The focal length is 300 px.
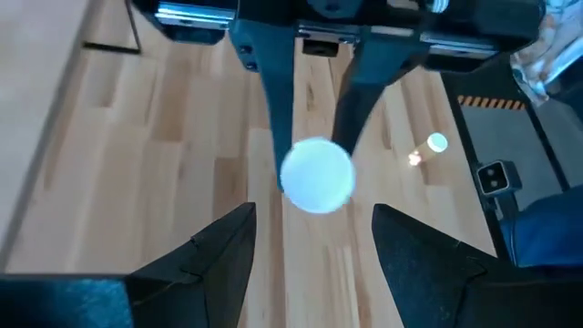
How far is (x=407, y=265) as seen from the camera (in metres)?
0.081

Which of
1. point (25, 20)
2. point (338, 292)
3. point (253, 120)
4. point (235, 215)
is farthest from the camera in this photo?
point (253, 120)

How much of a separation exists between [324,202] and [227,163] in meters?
0.299

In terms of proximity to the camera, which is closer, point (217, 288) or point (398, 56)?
point (217, 288)

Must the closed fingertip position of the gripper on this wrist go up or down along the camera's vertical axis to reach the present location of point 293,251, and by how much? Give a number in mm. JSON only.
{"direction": "down", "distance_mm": 84}

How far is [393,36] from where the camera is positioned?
14.1 centimetres

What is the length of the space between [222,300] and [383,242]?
0.054m

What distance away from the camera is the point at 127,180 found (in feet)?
1.135

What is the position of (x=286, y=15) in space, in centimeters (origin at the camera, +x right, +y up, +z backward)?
(-0.3, 6.7, -13.0)

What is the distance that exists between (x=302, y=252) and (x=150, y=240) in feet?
0.575

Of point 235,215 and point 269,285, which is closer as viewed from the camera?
point 235,215

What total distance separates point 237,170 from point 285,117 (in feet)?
0.855

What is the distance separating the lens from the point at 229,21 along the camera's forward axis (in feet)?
0.477

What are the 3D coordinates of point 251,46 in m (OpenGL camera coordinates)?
(-0.019, 0.055, -0.136)

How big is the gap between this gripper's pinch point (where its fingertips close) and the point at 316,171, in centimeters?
1.9

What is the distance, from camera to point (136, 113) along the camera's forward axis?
1.253 feet

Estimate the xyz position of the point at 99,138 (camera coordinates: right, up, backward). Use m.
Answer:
(-0.237, 0.034, -0.358)

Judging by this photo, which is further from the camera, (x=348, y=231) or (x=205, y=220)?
(x=348, y=231)

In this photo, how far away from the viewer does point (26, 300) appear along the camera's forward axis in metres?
0.034

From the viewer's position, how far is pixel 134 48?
421mm

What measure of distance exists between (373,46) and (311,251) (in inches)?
10.88

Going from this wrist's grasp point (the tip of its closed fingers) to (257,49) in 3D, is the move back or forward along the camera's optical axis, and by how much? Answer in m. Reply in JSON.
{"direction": "forward", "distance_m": 0.022}

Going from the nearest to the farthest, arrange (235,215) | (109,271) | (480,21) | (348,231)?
(235,215)
(480,21)
(109,271)
(348,231)

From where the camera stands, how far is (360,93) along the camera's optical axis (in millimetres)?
148

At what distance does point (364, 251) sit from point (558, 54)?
95.64 inches

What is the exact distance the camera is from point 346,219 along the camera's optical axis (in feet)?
1.285

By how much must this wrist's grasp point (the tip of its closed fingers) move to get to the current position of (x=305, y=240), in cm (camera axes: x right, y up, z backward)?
(0.5, -7.3, -25.8)
